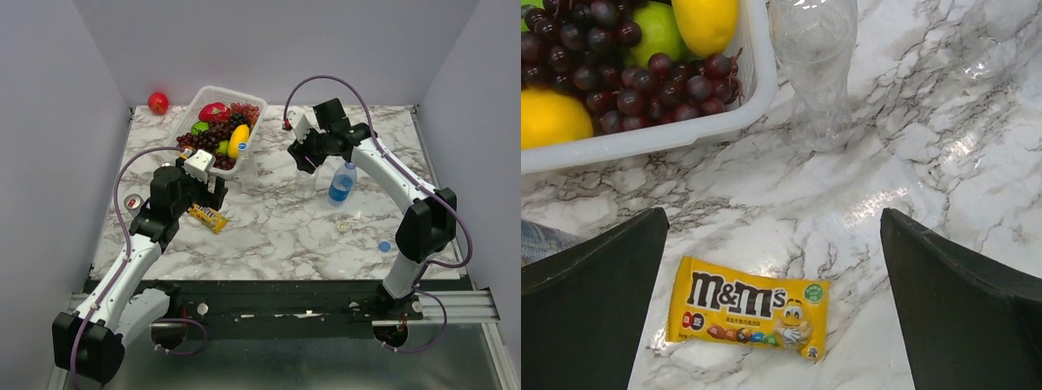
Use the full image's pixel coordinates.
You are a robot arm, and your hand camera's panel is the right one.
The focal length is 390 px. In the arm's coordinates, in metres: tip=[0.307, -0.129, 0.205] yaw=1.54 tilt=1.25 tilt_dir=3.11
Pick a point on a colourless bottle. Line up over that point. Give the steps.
Colourless bottle: at (812, 37)
Where the gripper would land: (786, 275)
Error right in the image ≈ 0.020 m
Error up in the image ≈ 0.110 m
Image right, in the arm's axes = (cos(yaw), sin(yaw)) = (cos(1.54), sin(1.54)) = (0.031, 1.000)
Image up, in the arm's axes = (-sin(yaw), cos(yaw)) = (-1.000, 0.031)
Move = error right × image right + error up × image up = 0.020 × (0.031, 1.000) + 0.110 × (-1.000, 0.031) = (-0.109, 0.023) m
New position = tip + move = (0.307, -0.129) + (-0.109, 0.023) = (0.198, -0.106) m
Length of the move = √((-0.109)² + 0.023²) = 0.111 m
Already lined up (within 0.02 m)? 0.111 ≥ 0.02, so no
